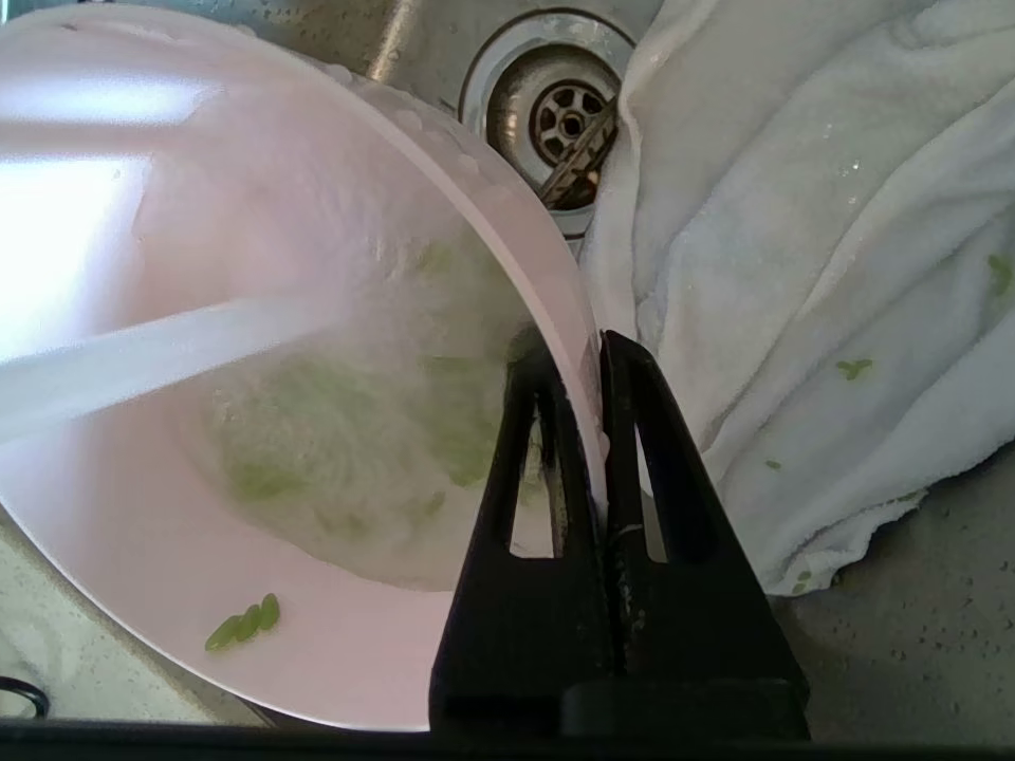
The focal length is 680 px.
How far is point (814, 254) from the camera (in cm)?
30.8
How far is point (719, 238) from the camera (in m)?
0.32
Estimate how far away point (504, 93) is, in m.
0.38
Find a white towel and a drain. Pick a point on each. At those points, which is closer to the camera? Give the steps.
White towel: pixel (894, 218), depth ~ 28.7 cm
Drain: pixel (542, 80), depth ~ 37.3 cm
Compare the depths: 28.7 < 37.3
Closer to the camera: white towel
